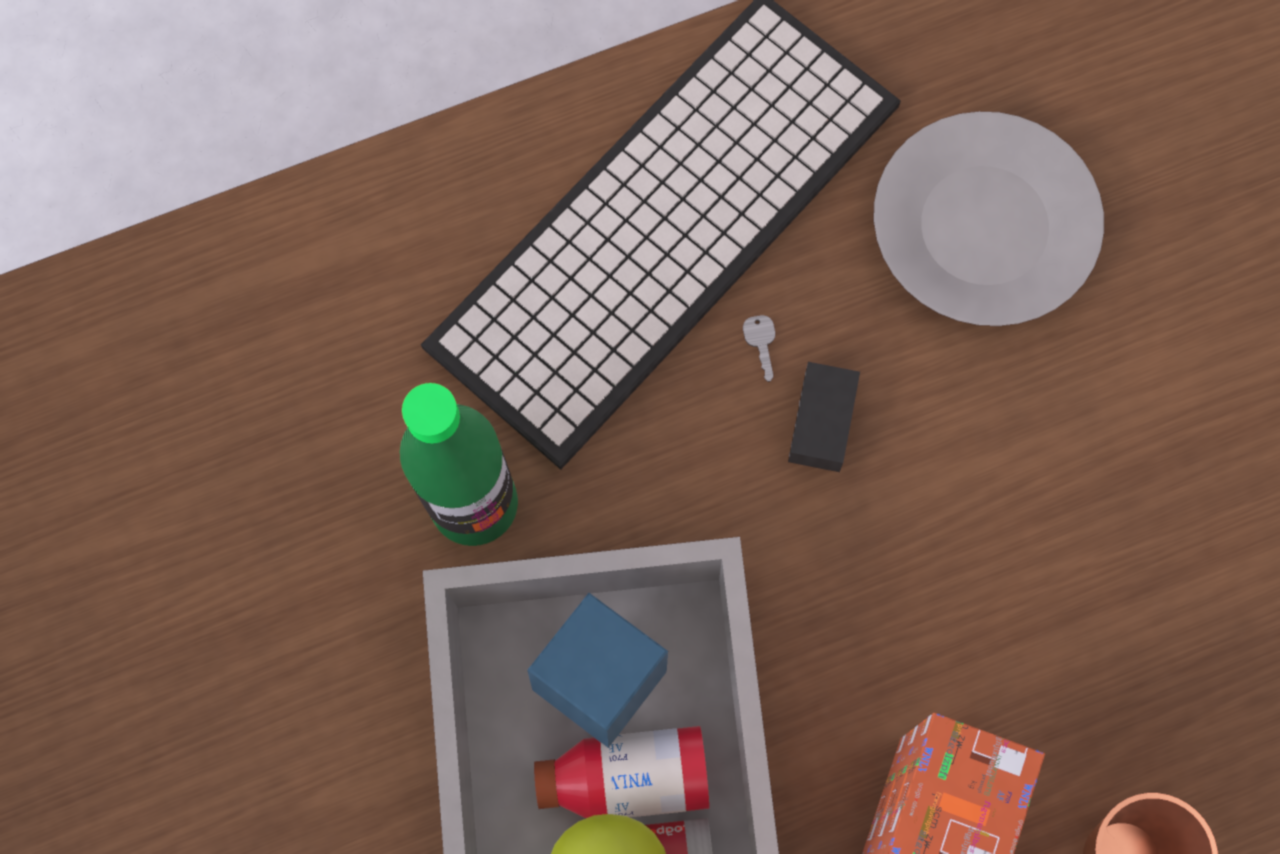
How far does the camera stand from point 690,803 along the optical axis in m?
1.115

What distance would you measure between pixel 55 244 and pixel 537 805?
1.256 m

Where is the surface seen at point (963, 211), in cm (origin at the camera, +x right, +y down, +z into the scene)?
(22.7, -15.1, 125.7)

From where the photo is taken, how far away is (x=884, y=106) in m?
1.268

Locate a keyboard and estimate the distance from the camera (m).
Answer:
[659, 229], 1.243 m

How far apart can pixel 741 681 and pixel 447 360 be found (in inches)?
12.02

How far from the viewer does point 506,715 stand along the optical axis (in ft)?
3.841

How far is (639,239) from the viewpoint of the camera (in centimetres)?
124.2

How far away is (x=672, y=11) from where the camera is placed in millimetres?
2206

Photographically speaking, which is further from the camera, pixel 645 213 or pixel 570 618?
pixel 645 213

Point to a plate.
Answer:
[988, 218]

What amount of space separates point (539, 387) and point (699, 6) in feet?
3.652

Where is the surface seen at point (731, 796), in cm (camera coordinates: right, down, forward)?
(5.9, 23.8, 115.5)

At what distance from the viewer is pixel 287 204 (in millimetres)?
1271

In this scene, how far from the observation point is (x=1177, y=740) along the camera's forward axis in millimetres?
1162

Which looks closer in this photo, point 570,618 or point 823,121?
point 570,618

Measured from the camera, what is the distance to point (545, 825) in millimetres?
1152

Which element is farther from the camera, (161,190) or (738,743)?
(161,190)

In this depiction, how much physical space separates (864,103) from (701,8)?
986mm
